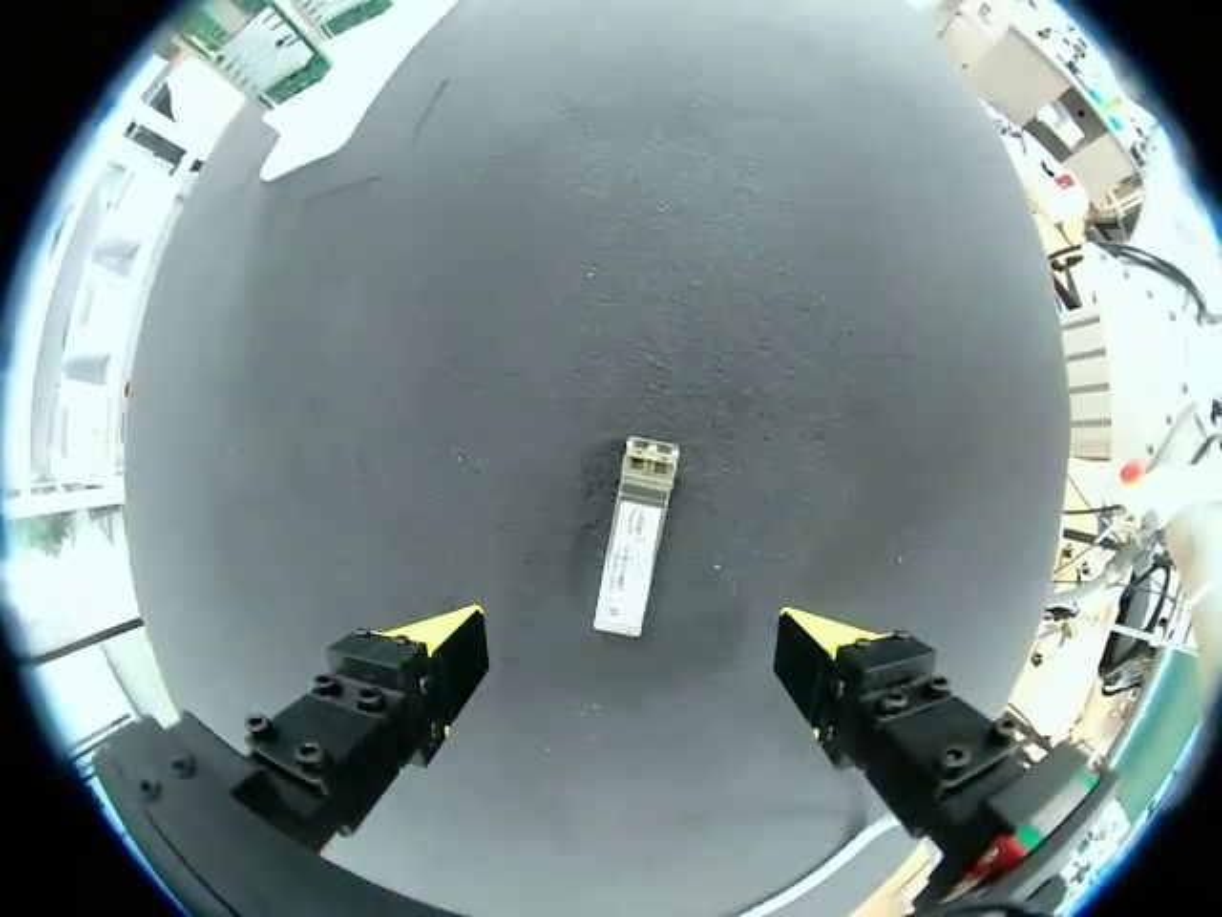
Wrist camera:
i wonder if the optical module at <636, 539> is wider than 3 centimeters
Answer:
nope
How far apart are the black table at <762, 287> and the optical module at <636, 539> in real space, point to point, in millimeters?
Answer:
around 83 millimeters
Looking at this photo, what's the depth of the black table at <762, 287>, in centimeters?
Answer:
around 10.8 centimeters
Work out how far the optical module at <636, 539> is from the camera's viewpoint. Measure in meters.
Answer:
around 0.107 meters
